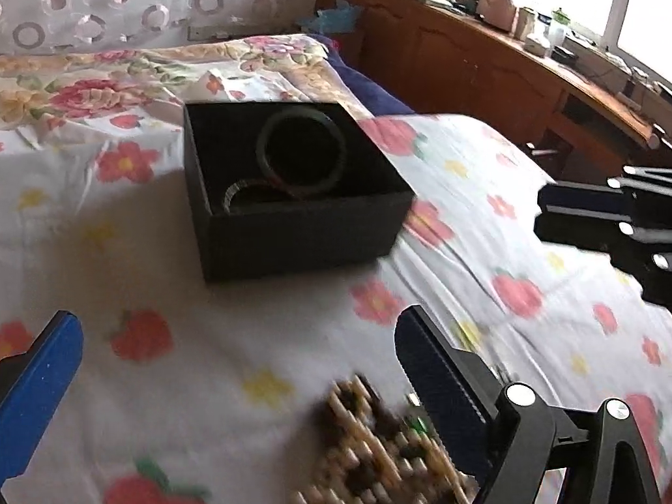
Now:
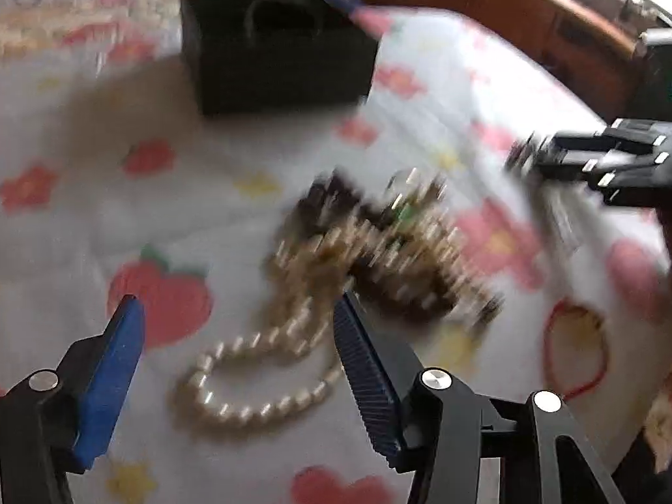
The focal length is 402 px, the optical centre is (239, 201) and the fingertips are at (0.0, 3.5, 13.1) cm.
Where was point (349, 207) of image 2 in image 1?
[368, 417]
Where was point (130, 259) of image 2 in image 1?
[125, 471]
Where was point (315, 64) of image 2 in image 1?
[342, 227]
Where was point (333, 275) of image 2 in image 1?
[347, 503]
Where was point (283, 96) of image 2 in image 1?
[300, 260]
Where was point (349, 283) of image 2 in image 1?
out of view
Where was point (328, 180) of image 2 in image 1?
[349, 388]
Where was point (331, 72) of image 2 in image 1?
[354, 236]
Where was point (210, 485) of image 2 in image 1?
out of view
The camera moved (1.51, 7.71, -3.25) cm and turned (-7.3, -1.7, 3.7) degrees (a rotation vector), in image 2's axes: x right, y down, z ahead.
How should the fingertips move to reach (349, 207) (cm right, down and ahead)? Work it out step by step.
In image 1: (368, 417)
Lens distortion: too large to triangulate
Estimated depth ≈ 21.0 cm
Right of the camera ≈ 5.9 cm
Down from the camera ≈ 0.3 cm
Offset = (right, down, depth) - fingertips = (5.9, 0.3, 21.0) - (0.0, 3.5, 13.1) = (5.9, -3.2, 7.9) cm
If I closed now, would that point be between the fingertips? no
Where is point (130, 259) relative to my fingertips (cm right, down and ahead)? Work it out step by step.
In image 1: (125, 471)
Lens distortion: too large to triangulate
Estimated depth ≈ 19.7 cm
Right of the camera ≈ -5.5 cm
Down from the camera ≈ 2.9 cm
Offset = (right, down, depth) - fingertips = (-5.5, 2.9, 19.7) - (0.0, 3.5, 13.1) = (-5.5, -0.6, 6.6) cm
If I closed now, would that point be between the fingertips? no
